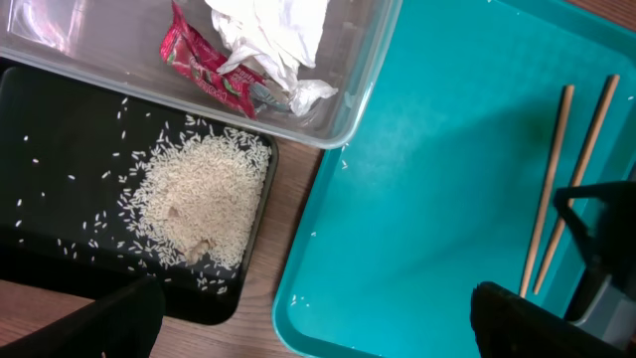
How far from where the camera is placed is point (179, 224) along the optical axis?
12.39 inches

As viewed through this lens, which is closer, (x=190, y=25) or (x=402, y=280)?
(x=190, y=25)

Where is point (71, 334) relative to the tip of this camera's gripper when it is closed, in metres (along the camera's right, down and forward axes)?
(-0.046, -0.004, -0.035)

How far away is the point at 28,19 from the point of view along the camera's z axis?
0.27 m

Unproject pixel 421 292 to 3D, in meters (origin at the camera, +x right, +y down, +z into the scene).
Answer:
(0.109, 0.121, 0.345)

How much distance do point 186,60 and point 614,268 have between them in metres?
0.33

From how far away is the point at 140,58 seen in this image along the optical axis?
29.0cm

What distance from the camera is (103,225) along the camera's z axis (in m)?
0.31

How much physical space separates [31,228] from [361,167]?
325 mm

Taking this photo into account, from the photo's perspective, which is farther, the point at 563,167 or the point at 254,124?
the point at 563,167

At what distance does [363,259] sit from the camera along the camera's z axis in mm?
335

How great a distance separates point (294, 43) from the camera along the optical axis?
10.60 inches

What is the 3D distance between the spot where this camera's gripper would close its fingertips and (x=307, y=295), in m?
0.26

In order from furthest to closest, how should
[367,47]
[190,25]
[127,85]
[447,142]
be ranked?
1. [447,142]
2. [190,25]
3. [127,85]
4. [367,47]

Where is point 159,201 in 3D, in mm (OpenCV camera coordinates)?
(-156, 21, 310)

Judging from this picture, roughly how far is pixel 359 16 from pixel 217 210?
0.737 ft

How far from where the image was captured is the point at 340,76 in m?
0.29

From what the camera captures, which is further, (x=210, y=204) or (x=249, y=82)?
(x=210, y=204)

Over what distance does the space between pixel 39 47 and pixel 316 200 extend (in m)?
0.28

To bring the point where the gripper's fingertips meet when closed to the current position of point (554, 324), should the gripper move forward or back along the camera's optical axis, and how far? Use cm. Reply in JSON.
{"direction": "back", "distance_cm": 2.8}

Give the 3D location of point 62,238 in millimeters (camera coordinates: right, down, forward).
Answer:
(-251, 56, 310)

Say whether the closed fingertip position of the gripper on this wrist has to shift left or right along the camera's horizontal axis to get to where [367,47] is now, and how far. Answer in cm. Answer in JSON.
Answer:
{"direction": "right", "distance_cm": 3.4}

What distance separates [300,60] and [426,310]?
287 millimetres

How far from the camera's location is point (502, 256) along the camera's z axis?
34.6 centimetres

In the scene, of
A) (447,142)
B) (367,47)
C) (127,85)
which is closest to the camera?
(367,47)

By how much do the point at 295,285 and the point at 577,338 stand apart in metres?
0.29

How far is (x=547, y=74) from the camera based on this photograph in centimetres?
32.4
